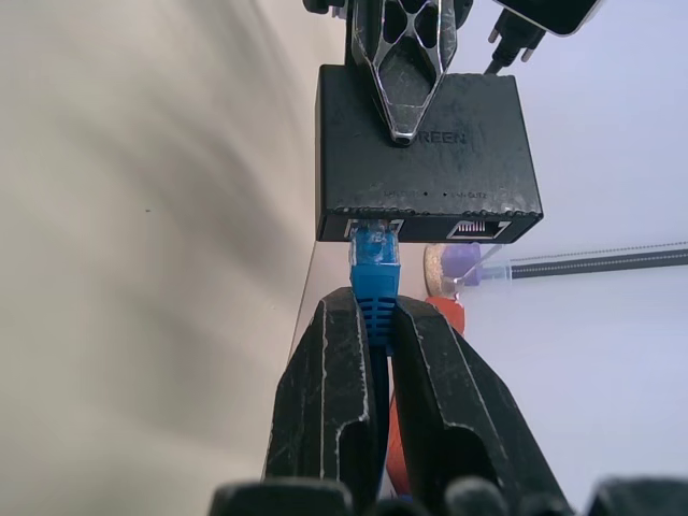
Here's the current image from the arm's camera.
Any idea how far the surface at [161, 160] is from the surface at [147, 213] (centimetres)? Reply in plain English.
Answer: Around 3 centimetres.
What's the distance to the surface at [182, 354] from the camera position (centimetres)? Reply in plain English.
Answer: Approximately 20 centimetres.
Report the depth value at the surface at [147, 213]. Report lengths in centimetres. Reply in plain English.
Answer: The camera is 19 centimetres from the surface at [147, 213].
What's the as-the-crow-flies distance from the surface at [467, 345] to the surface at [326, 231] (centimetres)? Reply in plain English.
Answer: The distance is about 6 centimetres.
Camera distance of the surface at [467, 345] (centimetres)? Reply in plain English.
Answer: Roughly 7 centimetres.
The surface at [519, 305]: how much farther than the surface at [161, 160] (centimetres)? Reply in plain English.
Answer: The surface at [519, 305] sits 59 centimetres further back.
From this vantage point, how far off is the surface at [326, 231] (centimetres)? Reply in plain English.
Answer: The depth is 12 centimetres.
